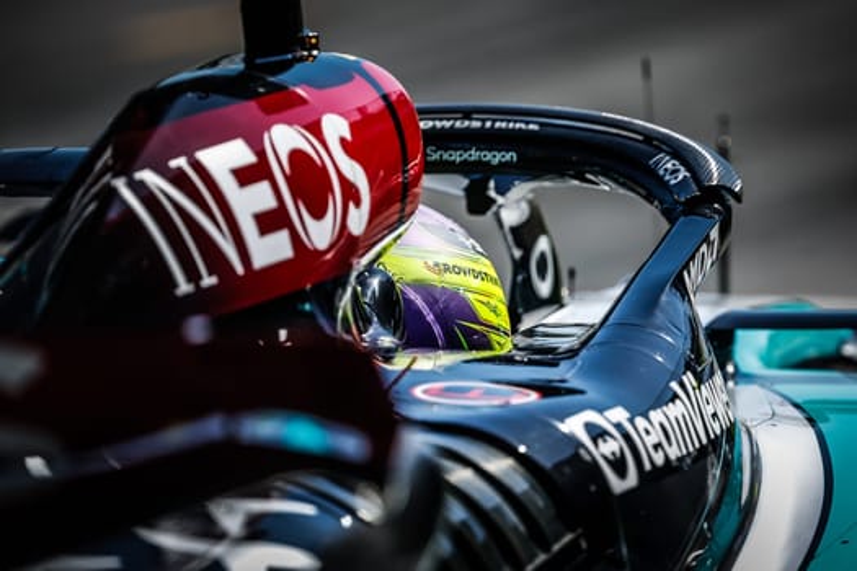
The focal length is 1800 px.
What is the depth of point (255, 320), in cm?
191.8
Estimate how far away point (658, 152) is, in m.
3.172
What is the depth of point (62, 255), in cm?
183.9
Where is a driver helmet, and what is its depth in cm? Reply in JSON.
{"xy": [431, 292], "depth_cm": 332.4}
